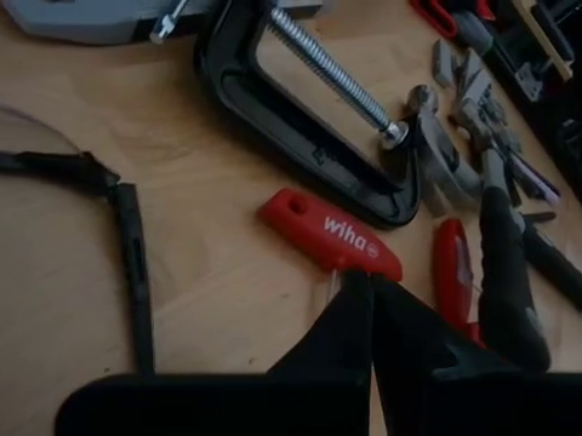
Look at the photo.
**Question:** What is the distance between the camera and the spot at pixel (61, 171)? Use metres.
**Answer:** That's 0.126 metres.

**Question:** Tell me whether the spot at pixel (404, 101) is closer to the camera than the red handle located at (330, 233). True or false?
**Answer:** False

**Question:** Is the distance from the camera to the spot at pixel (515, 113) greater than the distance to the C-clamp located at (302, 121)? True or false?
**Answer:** True

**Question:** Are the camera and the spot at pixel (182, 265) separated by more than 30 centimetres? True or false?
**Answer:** False

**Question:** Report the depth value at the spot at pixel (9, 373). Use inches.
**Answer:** I'd estimate 3.9 inches.

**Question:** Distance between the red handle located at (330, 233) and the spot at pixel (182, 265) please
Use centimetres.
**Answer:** It's about 6.5 centimetres.

